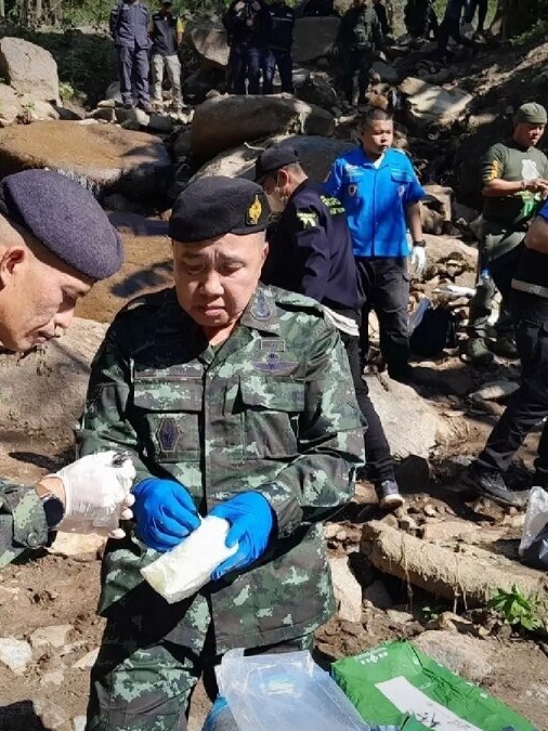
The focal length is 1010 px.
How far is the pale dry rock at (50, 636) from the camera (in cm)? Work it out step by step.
Endpoints: (28, 639), (69, 635)
Real size ≈ 15.6 cm
Size in the image = √((69 - 28)² + (639 - 635)²) = 41 px
Distance = focal length · real size / size in the image = 1010 · 15.6 / 41 = 384.3 cm
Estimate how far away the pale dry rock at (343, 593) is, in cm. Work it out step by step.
Endpoints: (341, 555), (352, 622)
Real size ≈ 26.6 cm
Size in the image = √((352 - 341)² + (622 - 555)²) = 68 px
Distance = focal length · real size / size in the image = 1010 · 26.6 / 68 = 395.1 cm
